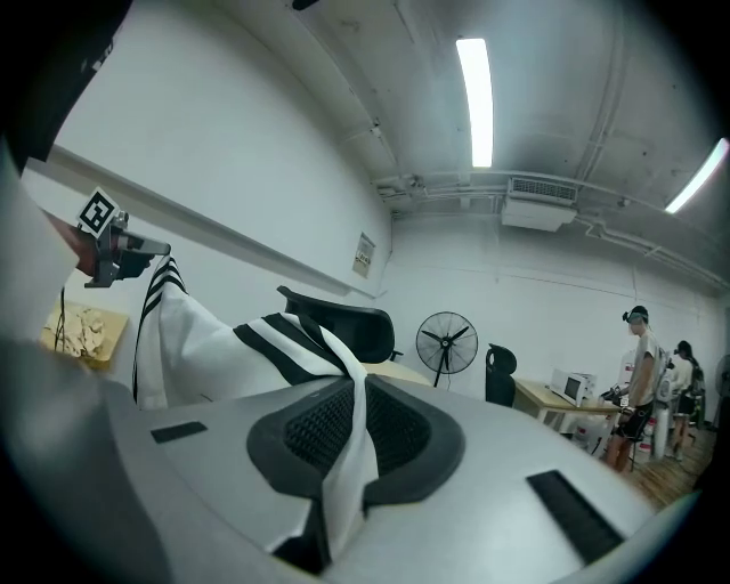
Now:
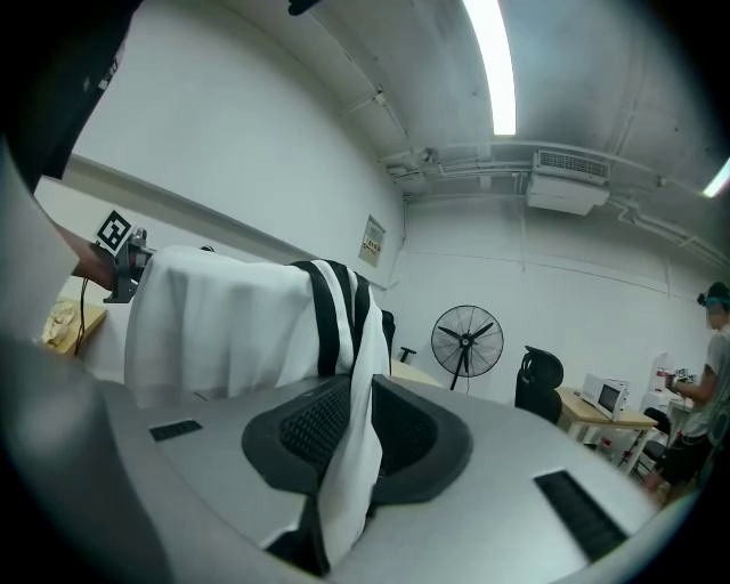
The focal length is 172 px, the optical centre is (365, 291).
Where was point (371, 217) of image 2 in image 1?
[363, 234]
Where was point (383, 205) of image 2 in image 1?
[373, 222]
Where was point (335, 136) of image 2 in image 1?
[335, 162]
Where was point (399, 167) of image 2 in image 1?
[389, 188]
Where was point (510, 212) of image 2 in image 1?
[486, 230]
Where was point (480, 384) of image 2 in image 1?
[462, 381]
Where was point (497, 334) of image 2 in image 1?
[473, 336]
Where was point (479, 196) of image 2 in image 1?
[459, 215]
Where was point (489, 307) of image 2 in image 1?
[466, 313]
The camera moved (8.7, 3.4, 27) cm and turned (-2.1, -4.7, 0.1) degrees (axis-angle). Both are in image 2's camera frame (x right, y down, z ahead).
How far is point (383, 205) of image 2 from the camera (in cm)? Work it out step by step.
Match in image 1: (373, 222)
Lens distortion: small
Corrected for the turn = (373, 222) rotated by (2.1, 4.7, -0.1) degrees = (387, 214)
Disparity in y = 214 - 205 = 9 px, too small to triangulate
Depth ≈ 218.5 cm
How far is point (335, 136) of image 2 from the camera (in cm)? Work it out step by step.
Match in image 1: (335, 162)
Lens distortion: too large to triangulate
Depth ≈ 135.1 cm
